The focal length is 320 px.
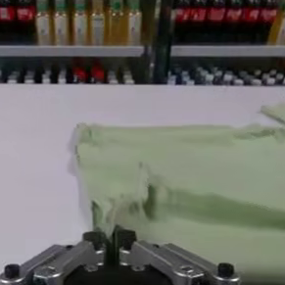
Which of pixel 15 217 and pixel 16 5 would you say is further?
pixel 16 5

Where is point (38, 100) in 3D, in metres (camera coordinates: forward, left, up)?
(0.570, 0.189, 0.077)

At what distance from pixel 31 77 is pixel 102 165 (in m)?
1.147

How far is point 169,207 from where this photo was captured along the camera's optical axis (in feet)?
1.163

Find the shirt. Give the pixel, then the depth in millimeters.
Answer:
(245,168), 451 millimeters

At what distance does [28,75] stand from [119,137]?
1.121 metres

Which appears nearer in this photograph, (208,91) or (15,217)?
(15,217)

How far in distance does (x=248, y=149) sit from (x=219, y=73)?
1126 millimetres

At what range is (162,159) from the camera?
1.458ft

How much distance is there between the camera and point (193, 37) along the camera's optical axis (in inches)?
55.63

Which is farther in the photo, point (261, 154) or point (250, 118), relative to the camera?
point (250, 118)

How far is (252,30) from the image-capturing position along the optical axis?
4.775ft

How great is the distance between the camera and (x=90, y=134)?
47.4cm

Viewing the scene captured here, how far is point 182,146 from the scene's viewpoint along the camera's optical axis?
47.7 cm

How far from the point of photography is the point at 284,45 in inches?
58.37

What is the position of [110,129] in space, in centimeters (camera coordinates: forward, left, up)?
(48.7, 4.9, 1.9)

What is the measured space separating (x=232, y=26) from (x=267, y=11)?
0.143 m

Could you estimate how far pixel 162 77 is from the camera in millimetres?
1339
